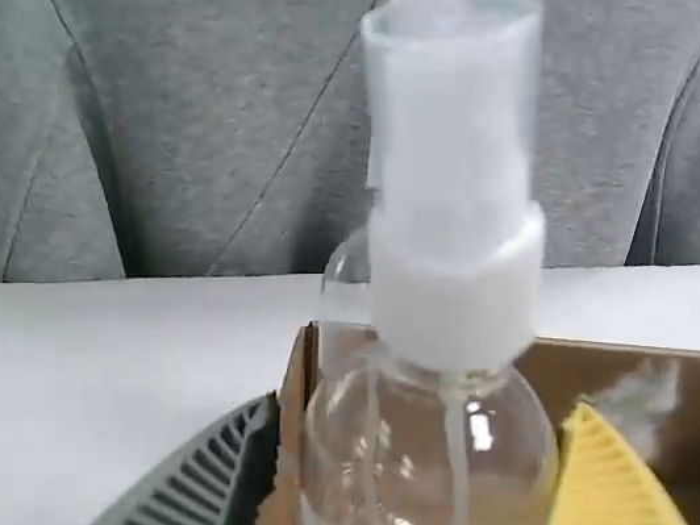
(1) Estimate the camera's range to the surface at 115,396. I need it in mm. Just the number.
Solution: 247
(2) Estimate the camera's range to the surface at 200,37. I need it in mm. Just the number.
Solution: 311
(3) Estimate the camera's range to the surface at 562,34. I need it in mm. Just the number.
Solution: 329
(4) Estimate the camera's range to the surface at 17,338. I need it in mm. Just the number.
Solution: 281
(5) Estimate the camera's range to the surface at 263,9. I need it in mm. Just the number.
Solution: 308
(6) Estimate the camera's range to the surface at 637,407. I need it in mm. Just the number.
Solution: 208
